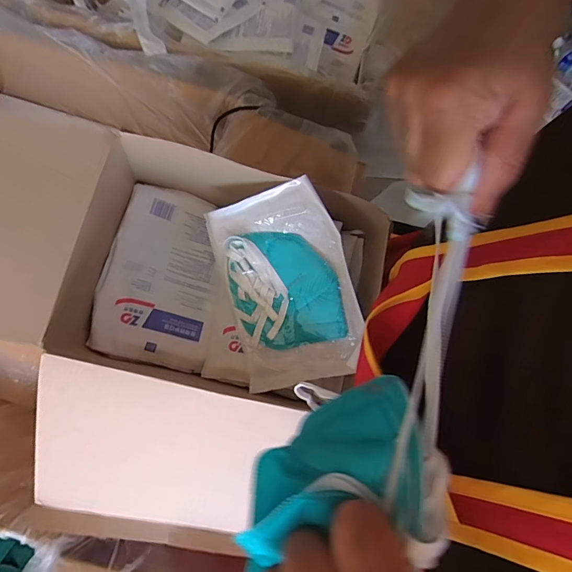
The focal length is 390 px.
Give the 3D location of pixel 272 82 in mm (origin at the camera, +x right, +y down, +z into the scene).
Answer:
(-20, -308, 590)

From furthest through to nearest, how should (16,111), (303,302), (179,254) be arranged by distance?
(16,111), (179,254), (303,302)

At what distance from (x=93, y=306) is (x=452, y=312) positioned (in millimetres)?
354

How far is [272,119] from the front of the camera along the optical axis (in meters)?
0.564

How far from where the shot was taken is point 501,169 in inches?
7.83

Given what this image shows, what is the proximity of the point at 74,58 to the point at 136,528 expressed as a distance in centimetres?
65.3

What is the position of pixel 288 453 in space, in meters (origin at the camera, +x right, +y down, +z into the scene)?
(0.001, 0.089, 0.207)

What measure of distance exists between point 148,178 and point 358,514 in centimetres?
38.1

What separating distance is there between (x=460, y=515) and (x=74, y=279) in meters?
0.385

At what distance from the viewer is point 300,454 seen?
20.5cm

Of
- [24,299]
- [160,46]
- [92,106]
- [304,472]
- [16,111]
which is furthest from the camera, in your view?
[16,111]

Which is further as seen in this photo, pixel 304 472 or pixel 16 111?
pixel 16 111

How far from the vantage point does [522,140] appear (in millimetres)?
195

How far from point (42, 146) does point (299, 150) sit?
34.0 cm

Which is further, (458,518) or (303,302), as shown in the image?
(303,302)

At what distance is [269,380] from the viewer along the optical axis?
39.9 cm

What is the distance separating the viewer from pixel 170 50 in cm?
59.1

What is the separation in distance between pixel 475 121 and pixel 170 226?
34.2cm

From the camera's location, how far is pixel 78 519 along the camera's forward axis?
15.17 inches

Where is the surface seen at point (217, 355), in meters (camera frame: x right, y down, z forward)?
(-0.074, 0.074, 0.417)

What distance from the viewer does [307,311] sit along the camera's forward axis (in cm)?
37.7

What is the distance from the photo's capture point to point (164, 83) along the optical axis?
587 mm

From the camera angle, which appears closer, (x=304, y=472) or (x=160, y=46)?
(x=304, y=472)
